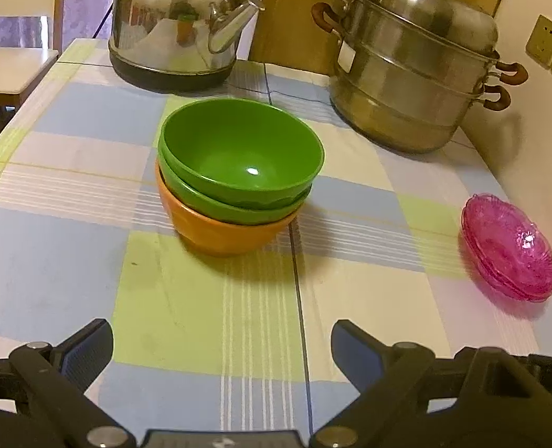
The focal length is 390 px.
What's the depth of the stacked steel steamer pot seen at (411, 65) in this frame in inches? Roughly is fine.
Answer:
Somewhere near 21 inches.
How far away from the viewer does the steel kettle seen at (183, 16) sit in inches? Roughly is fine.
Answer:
20 inches, roughly.
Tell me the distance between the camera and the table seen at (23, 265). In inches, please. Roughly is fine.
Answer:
That's 13 inches.
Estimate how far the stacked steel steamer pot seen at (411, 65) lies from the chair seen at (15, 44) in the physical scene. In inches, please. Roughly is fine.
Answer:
approx 66 inches
